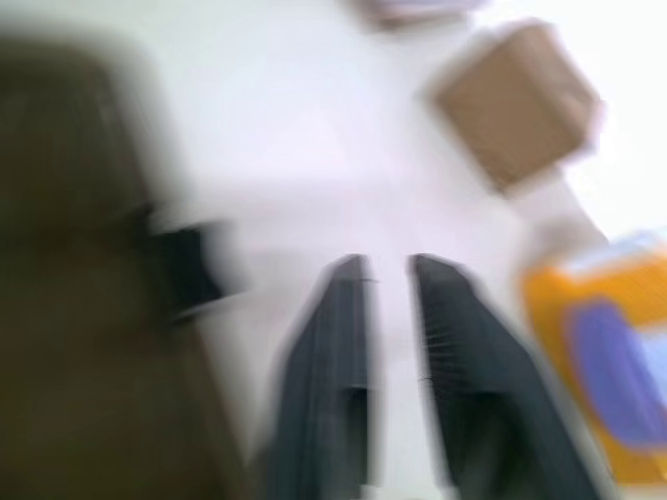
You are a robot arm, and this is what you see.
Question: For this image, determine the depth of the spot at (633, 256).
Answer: 26.2 cm

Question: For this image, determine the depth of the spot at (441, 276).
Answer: 8.3 cm

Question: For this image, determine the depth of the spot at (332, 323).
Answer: 7.2 cm

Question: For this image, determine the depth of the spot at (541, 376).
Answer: 6.3 cm

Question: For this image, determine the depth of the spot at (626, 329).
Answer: 25.2 cm

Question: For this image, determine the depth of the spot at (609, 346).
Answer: 24.8 cm

